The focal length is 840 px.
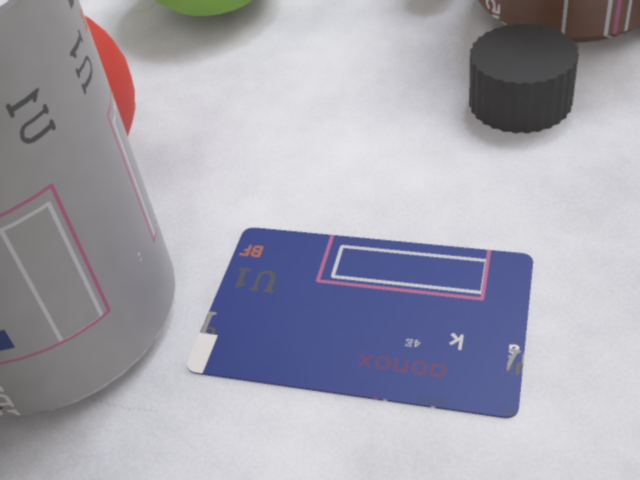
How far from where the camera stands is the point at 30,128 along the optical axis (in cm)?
16.5

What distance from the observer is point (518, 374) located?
0.682 ft

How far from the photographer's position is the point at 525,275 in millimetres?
230

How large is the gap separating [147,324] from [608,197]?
138 mm

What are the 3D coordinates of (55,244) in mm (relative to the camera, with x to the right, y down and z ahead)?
(-57, 1, 182)

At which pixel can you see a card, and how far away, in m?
[371, 320], 0.225 m

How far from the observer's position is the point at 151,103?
309 mm

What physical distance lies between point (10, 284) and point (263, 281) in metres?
0.077

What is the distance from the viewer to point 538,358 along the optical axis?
0.211 metres

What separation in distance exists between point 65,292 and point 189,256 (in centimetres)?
6.3

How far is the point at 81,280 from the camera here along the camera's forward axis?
0.193m

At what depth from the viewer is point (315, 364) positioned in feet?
0.712

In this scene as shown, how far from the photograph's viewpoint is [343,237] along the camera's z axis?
248 mm

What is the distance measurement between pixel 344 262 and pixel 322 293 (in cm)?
1.3

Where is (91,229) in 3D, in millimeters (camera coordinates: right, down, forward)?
(-52, -2, 189)

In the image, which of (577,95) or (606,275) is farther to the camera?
(577,95)

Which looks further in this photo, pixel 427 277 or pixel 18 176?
pixel 427 277

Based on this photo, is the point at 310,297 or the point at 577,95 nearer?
the point at 310,297
